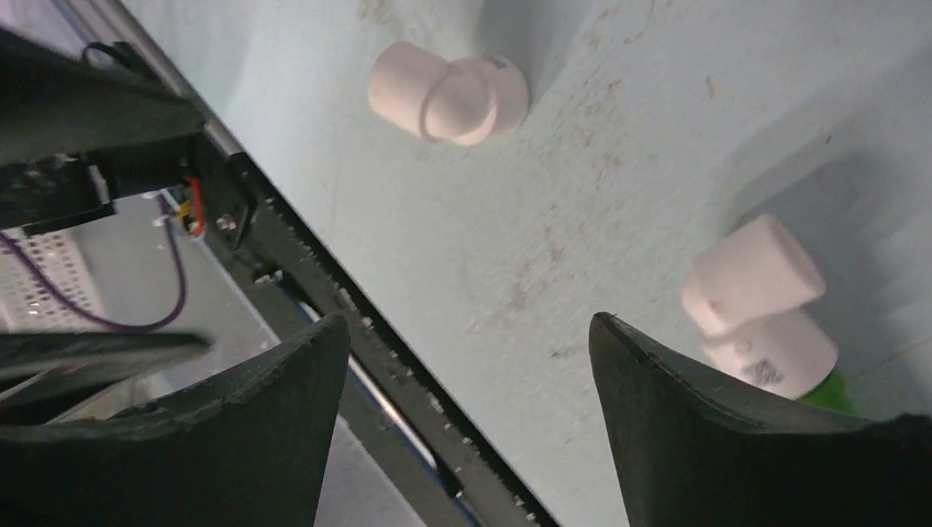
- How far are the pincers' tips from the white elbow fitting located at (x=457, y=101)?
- 0.095 metres
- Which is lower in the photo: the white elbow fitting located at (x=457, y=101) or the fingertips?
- the fingertips
